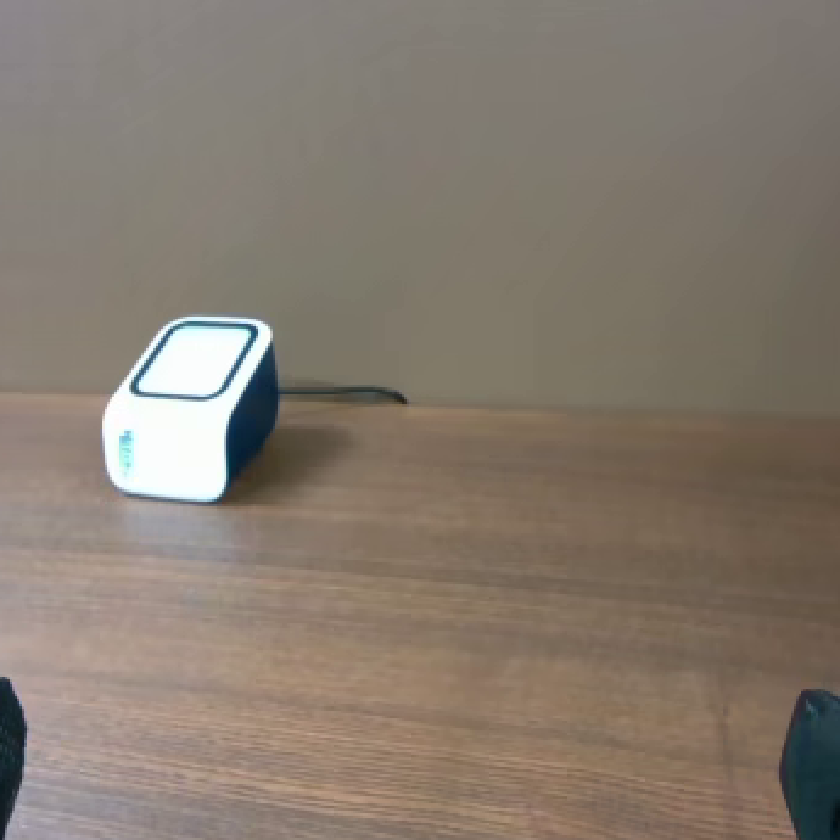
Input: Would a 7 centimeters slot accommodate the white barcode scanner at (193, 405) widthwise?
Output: no
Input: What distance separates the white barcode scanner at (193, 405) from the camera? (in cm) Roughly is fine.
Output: Around 50 centimeters.
